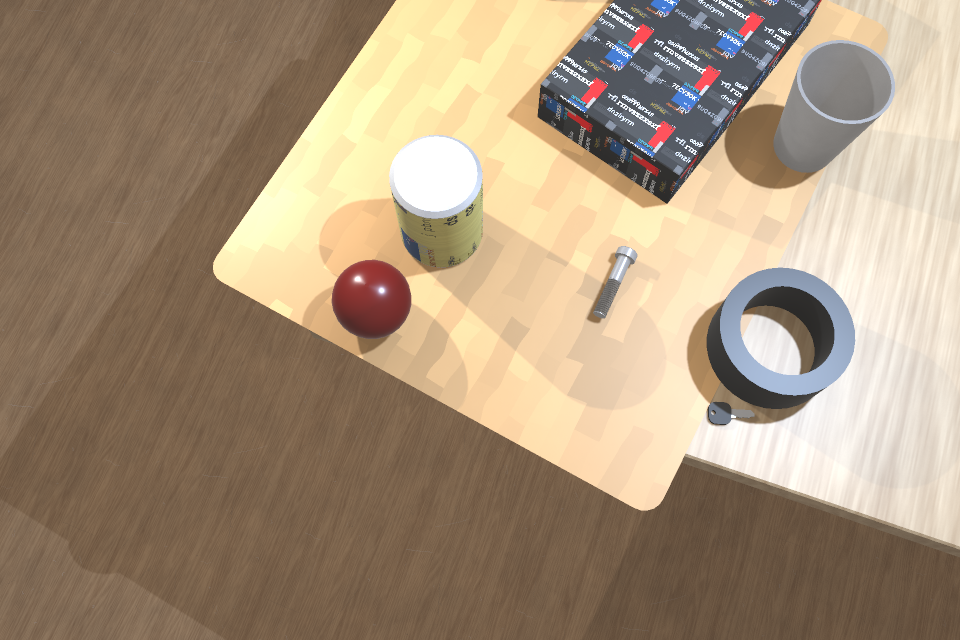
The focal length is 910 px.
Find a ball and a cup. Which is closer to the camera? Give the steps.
Ball: at (371, 299), depth ≈ 73.3 cm
Cup: at (838, 94), depth ≈ 81.0 cm
Comparison: 73.3 < 81.0
Answer: ball
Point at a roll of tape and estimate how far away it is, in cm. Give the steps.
Location: (806, 307)
Opposite edges: (729, 389), (830, 288)
Apparent span = √((830 − 729)² + (389 − 288)²) = 143 px
Actual span ≈ 11.8 cm
Distance from the camera = focal length × actual span ÷ apparent span = 910 × 11.8 ÷ 143 = 75.1 cm
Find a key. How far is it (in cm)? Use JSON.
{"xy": [726, 413], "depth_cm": 76.4}
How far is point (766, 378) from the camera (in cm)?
72.7
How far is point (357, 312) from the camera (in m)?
0.736
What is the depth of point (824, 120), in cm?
74.1
